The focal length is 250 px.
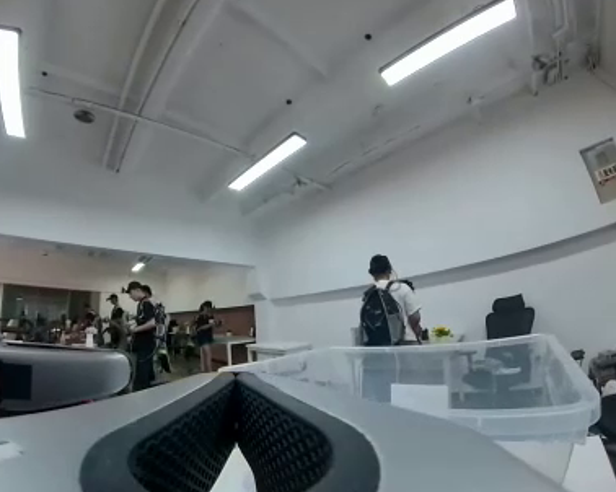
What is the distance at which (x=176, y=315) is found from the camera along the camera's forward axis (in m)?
5.62

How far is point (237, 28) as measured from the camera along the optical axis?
1.67 meters

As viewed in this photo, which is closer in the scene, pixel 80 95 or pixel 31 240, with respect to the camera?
pixel 80 95

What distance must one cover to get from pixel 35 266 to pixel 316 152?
6515 millimetres

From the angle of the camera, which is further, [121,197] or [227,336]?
[227,336]

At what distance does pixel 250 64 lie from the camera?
6.685 feet

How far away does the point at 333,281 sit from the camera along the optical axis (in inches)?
145.62

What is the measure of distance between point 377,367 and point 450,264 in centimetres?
248.5

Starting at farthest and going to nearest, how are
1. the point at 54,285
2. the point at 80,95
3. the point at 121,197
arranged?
the point at 54,285 > the point at 121,197 > the point at 80,95

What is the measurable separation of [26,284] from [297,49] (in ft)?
22.61

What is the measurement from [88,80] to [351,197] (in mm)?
3605

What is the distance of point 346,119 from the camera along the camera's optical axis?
2.87 meters

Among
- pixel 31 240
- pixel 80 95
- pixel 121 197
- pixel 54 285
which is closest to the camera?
pixel 80 95

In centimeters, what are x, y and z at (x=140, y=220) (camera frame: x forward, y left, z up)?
(309.8, 246.5, 39.4)

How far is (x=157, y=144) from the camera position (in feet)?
8.87

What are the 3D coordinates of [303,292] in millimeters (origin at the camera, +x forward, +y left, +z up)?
(3993, 52, -749)

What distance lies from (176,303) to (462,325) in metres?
6.52

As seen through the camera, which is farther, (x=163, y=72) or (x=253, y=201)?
(x=253, y=201)

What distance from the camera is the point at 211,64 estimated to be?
192.3 cm

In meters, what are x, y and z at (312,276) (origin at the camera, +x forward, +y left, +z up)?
(3.932, -0.071, -0.475)

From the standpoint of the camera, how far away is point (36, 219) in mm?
1982

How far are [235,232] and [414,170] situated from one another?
3.03m

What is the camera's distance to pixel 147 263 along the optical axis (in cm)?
507.1
